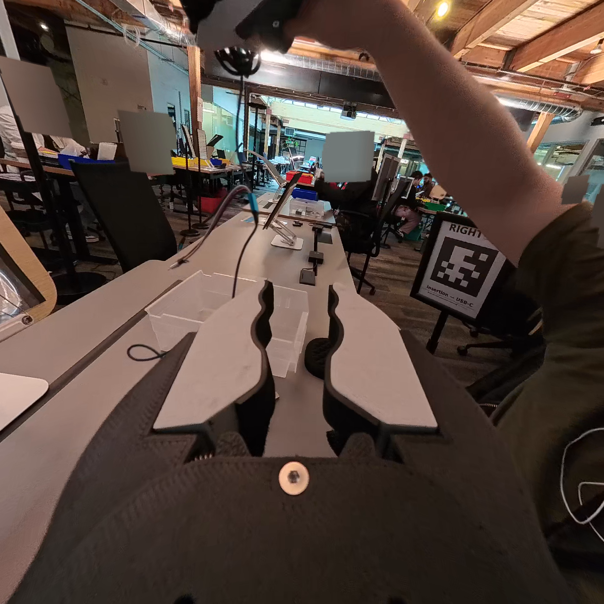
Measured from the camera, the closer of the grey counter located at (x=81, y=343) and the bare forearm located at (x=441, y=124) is the bare forearm.
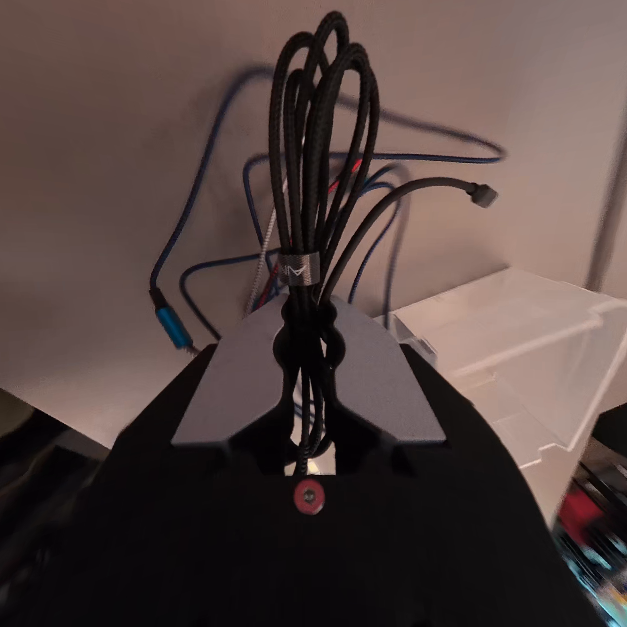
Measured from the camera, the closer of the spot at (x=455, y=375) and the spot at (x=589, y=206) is the spot at (x=455, y=375).
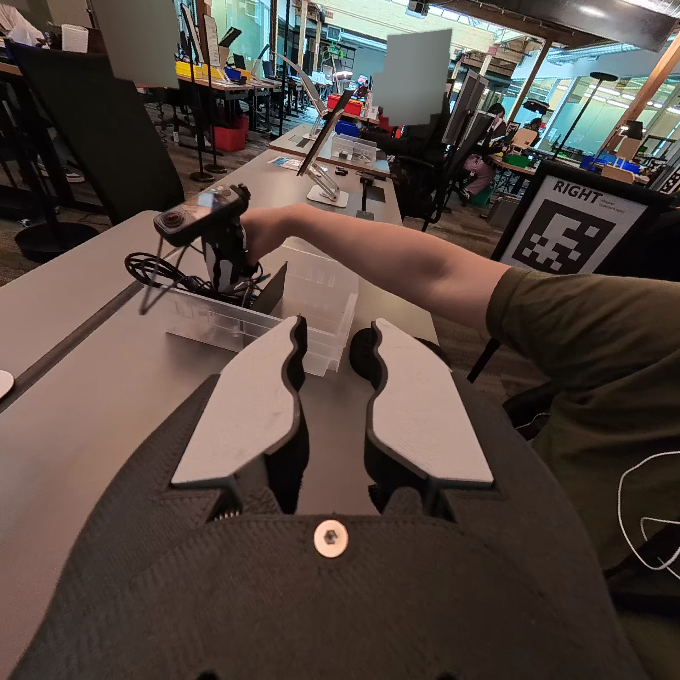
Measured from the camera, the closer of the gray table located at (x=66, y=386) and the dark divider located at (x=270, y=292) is the gray table.
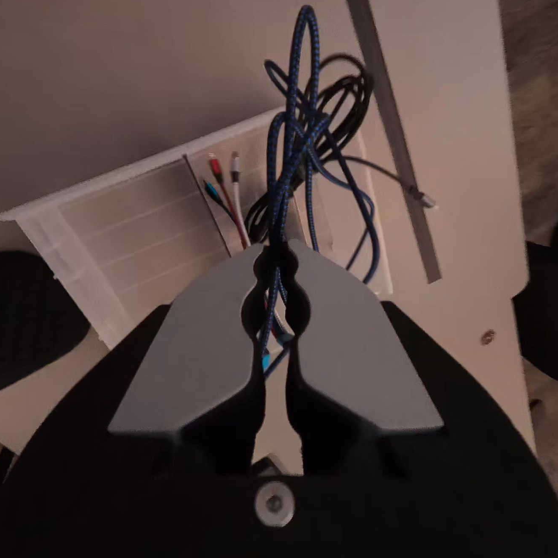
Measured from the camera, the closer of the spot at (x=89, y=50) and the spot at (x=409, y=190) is the spot at (x=89, y=50).
